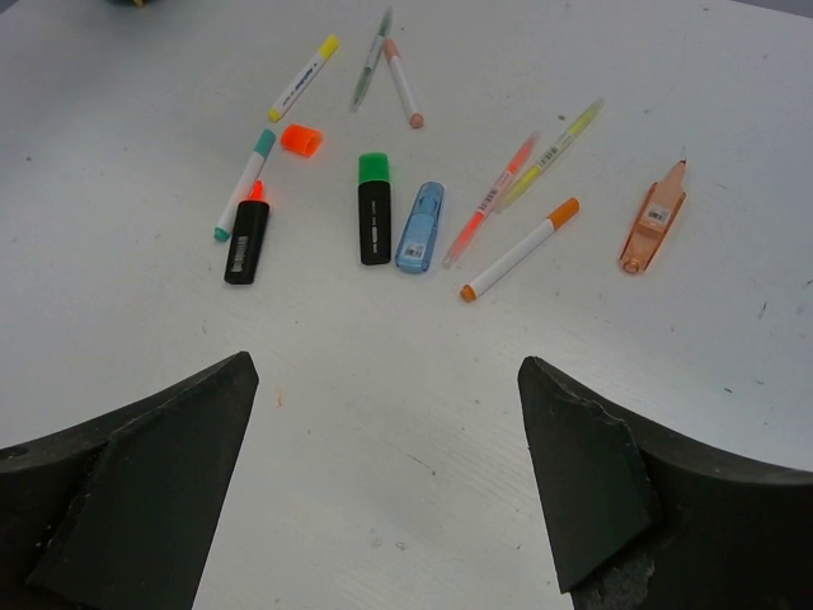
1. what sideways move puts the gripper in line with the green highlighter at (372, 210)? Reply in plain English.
The lateral shift required before the jaws line up with the green highlighter at (372, 210) is 2.3 cm left.
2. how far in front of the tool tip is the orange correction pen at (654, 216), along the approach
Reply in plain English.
The along-axis distance from the fingertips to the orange correction pen at (654, 216) works out to 21.3 cm.
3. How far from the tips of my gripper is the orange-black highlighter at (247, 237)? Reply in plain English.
The Euclidean distance from the gripper fingertips to the orange-black highlighter at (247, 237) is 30.0 cm.
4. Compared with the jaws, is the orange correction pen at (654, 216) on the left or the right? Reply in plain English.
Relative to the end effector, the orange correction pen at (654, 216) falls on the right.
